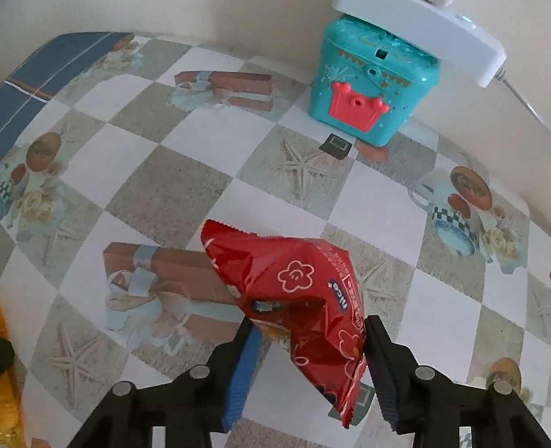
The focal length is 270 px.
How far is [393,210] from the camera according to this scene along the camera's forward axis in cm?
17.6

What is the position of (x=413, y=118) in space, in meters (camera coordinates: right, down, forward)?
(0.130, -0.106, 0.227)

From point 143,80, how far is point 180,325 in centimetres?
22.1

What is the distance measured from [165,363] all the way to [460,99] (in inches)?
11.67

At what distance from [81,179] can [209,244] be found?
0.469 ft

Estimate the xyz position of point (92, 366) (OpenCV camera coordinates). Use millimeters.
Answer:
(-106, 75, 111)

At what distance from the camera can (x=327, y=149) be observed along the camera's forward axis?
0.636 ft

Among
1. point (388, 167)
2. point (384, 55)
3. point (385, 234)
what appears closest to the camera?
point (384, 55)

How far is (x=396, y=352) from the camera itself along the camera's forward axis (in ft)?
0.259

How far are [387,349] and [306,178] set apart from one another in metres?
0.124

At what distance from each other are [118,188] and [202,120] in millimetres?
80

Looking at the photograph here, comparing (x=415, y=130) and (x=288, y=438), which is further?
(x=415, y=130)

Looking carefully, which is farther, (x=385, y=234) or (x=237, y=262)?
(x=385, y=234)

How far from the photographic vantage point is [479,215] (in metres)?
0.188

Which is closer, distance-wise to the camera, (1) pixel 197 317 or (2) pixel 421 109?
(1) pixel 197 317

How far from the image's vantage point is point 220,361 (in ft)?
0.266

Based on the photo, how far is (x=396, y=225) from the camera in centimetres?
17.0

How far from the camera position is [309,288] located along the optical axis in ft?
0.290

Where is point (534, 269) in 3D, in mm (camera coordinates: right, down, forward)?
(250, 37, 171)

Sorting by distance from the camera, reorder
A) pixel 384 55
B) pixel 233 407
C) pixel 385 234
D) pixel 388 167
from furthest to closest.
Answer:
pixel 388 167 > pixel 385 234 > pixel 384 55 > pixel 233 407

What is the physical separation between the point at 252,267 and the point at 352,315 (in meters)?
0.040

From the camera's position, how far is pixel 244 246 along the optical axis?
0.317 feet

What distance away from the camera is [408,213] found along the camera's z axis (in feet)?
0.580
